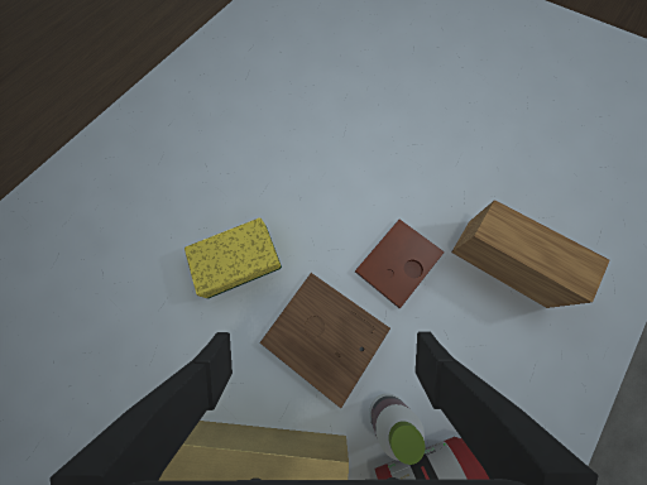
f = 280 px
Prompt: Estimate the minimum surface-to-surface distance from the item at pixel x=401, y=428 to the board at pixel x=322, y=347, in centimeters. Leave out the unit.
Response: 2.8

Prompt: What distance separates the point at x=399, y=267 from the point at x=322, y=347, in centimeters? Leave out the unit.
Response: 15.1

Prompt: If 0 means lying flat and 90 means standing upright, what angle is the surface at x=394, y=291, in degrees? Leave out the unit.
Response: 1

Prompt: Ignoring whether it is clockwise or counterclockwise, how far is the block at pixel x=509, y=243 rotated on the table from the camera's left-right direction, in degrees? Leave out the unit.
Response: 35

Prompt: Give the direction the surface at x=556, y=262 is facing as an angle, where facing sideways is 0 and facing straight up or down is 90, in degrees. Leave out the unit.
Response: 90

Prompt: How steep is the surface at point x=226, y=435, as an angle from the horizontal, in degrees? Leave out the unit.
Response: 90

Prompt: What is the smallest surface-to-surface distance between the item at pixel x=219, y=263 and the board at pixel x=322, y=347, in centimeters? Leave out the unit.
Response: 4.1

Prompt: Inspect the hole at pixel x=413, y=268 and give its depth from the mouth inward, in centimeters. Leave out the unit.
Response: 0.8

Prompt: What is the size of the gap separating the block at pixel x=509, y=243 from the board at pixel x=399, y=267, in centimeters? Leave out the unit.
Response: 1.3

